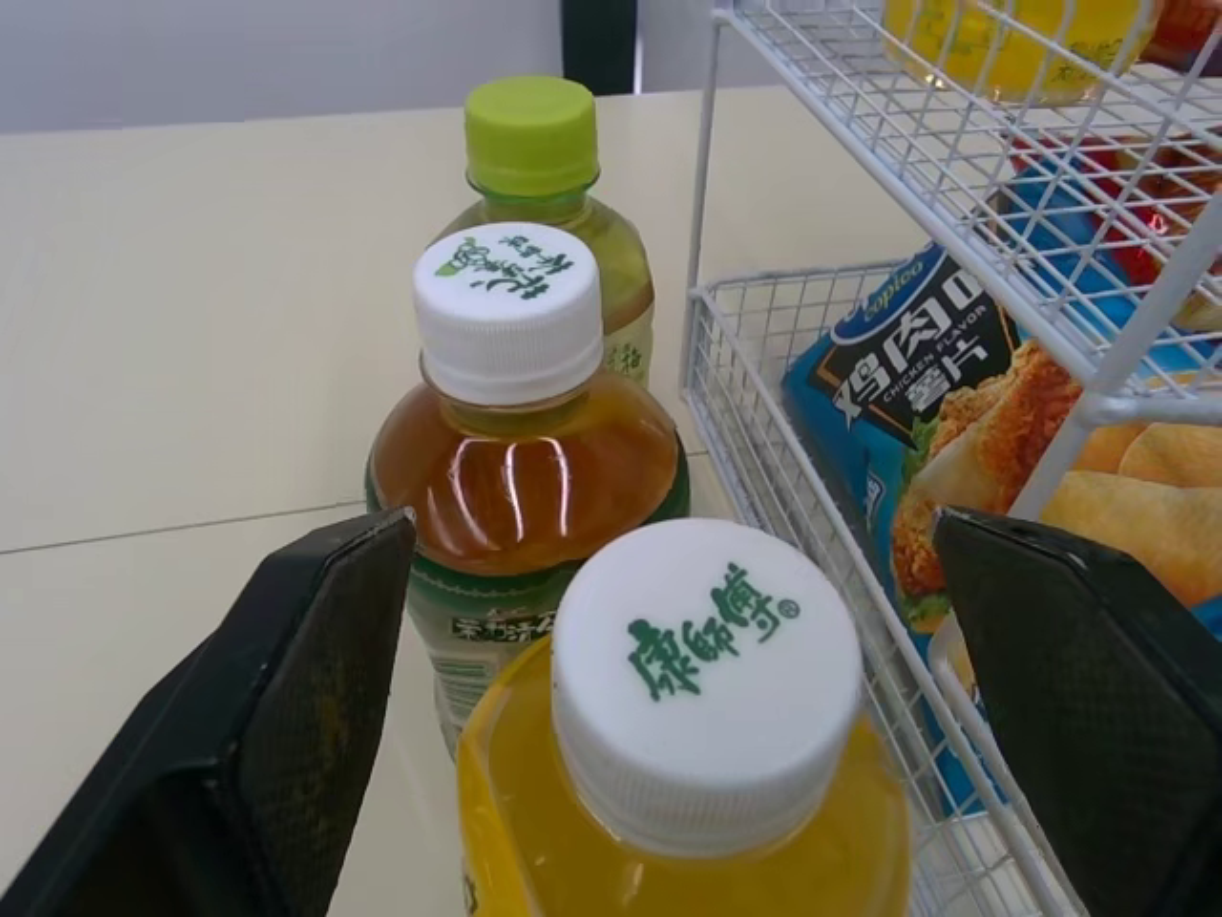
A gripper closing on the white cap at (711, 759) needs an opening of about 28mm.
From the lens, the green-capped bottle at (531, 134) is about 157mm away.
